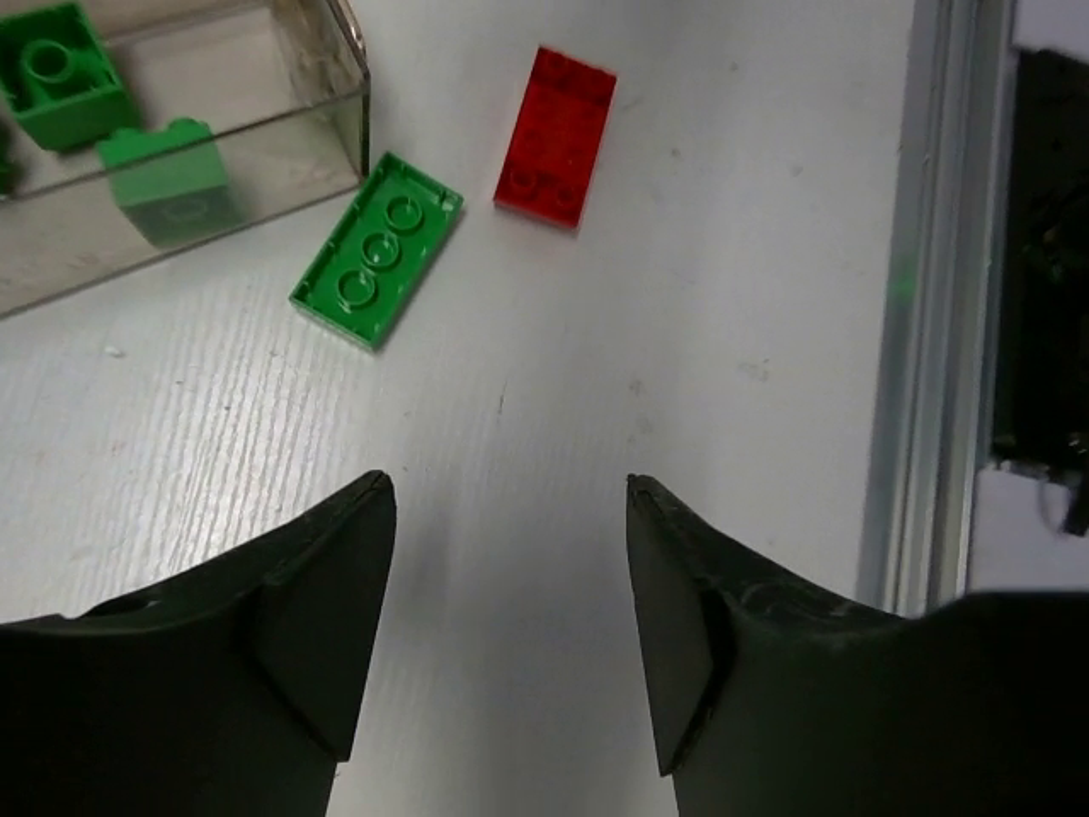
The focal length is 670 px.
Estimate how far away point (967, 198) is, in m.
0.30
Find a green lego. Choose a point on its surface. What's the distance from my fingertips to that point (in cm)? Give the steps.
Where the fingertips would meet: pixel (507, 490), depth ≈ 14.9 cm
Green lego: pixel (376, 256), depth ≈ 23.5 cm
Ahead = object depth - fingertip depth = 23.5 - 14.9 = 8.6 cm
Right of the fingertips ≈ -4.9 cm
Down from the fingertips ≈ -7.3 cm
Straight-line distance = √(ahead² + right² + down²) = √(8.6² + (-4.9)² + (-7.3)²) = 12.3 cm
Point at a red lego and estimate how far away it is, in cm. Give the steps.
Pixel: (569, 92)
Edge pixels: (517, 126), (598, 150)
Size in the image = √((598 - 517)² + (150 - 126)²) = 84 px
Real size ≈ 3.1 cm
Distance from the camera = focal length × real size / size in the image = 670 × 3.1 / 84 = 24.7 cm
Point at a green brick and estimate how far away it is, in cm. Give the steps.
Pixel: (167, 174)
Edge pixels: (114, 200), (224, 163)
Size in the image = √((224 - 114)² + (200 - 163)²) = 116 px
Real size ≈ 3.0 cm
Distance from the camera = focal length × real size / size in the image = 670 × 3.0 / 116 = 17.3 cm
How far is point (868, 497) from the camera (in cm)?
27.4
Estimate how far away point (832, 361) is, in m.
0.28
